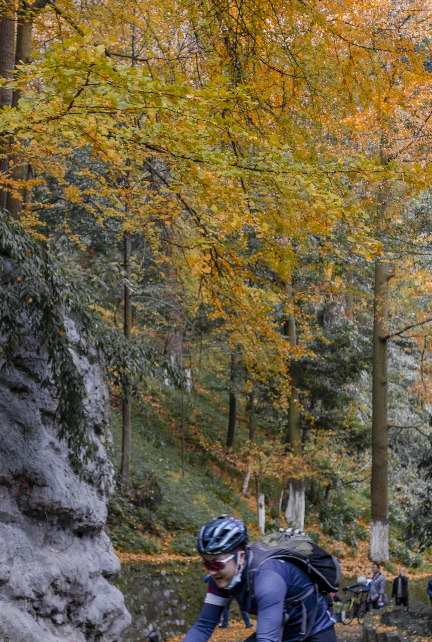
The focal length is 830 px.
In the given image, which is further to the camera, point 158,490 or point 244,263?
point 158,490

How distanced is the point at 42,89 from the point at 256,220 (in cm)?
288

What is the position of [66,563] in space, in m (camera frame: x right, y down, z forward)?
(-1.65, 2.65, 9.19)

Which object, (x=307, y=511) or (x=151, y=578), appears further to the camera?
(x=307, y=511)

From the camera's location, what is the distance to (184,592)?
18534 millimetres

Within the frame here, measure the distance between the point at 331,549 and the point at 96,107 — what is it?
75.1ft

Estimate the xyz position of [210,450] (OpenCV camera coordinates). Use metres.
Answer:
(-0.19, 4.21, 27.26)

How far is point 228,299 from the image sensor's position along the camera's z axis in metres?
11.2

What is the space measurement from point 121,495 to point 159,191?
10.6 metres

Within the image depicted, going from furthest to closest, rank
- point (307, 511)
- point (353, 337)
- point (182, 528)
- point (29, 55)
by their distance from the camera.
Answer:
point (307, 511)
point (353, 337)
point (182, 528)
point (29, 55)

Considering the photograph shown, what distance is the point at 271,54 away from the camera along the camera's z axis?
9.53 metres

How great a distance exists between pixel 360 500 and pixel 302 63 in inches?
990

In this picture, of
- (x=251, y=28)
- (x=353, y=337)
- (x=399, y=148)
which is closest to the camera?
(x=251, y=28)

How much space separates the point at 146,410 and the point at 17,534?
16.3 metres

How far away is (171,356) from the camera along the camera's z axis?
75.9 feet

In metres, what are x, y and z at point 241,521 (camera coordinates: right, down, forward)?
(0.12, 0.91, 3.78)

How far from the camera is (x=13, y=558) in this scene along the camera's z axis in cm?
825

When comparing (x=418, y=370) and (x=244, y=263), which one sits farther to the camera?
(x=418, y=370)

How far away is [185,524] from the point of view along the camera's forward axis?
68.1 ft

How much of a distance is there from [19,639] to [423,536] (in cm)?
1016

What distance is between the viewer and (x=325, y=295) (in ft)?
78.1

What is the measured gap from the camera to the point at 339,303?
2601 cm

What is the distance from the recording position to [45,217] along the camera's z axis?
17440mm
